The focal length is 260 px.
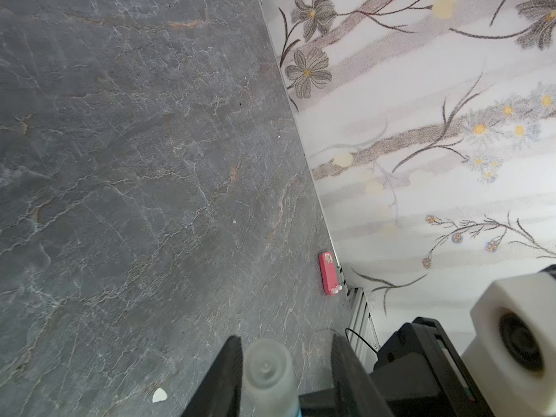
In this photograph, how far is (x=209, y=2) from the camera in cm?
35.3

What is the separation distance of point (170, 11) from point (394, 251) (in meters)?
0.596

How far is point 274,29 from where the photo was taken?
0.585 metres

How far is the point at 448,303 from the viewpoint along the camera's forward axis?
592 millimetres

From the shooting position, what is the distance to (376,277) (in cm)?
65.0

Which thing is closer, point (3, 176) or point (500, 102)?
point (3, 176)

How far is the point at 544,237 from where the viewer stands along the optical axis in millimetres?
479

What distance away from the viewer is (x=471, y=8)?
428 mm

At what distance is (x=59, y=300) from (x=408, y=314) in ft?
2.264

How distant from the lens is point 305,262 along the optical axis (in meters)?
0.445

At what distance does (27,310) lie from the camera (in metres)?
0.151

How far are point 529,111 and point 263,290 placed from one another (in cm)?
53.9

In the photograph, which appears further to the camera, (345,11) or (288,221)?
(345,11)

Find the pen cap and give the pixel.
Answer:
(267,375)

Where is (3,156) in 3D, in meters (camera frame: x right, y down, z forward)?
(-0.156, -0.028, 0.153)

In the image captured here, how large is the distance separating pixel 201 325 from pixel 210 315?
1.3cm

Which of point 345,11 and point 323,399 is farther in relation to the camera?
point 345,11

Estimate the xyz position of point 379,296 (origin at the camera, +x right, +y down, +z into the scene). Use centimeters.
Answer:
(26.1, 20.9, 66.1)
